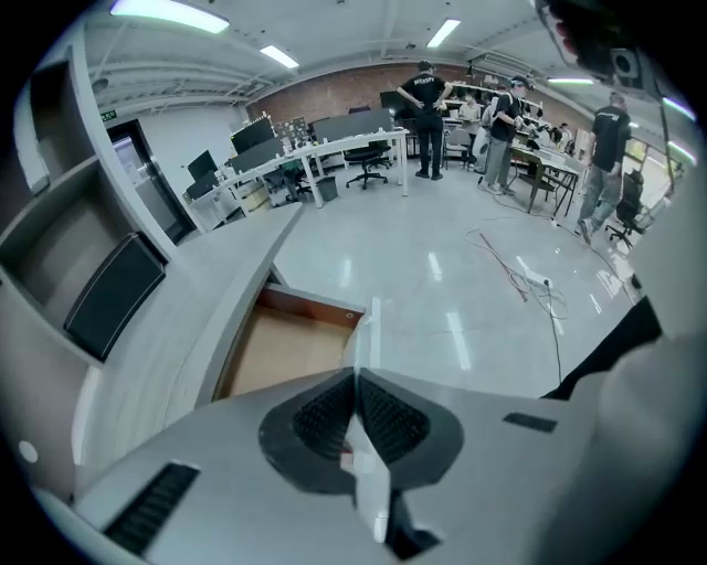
The actual distance between pixel (457, 331) and pixel (476, 245) is close to 79.2 centimetres.
The actual distance between pixel (262, 383) and pixel (468, 179) is close to 335.0 centimetres.
The actual distance between pixel (281, 191) and pixel (475, 310) is close to 444.6 centimetres.
